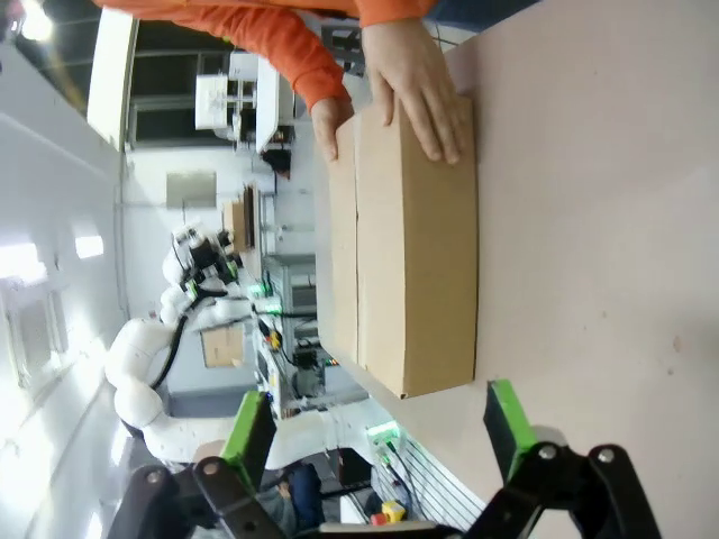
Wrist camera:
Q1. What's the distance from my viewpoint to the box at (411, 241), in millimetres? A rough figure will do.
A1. 467

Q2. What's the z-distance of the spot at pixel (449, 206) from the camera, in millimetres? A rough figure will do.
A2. 475

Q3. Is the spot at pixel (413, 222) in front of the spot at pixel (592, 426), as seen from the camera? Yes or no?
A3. No.

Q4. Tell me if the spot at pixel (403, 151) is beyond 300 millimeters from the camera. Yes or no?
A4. Yes.

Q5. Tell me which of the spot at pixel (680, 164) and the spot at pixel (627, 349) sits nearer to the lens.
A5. spot at pixel (680, 164)

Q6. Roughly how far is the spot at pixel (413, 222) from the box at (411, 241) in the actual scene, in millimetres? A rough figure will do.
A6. 22

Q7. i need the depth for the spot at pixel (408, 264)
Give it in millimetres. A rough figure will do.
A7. 469

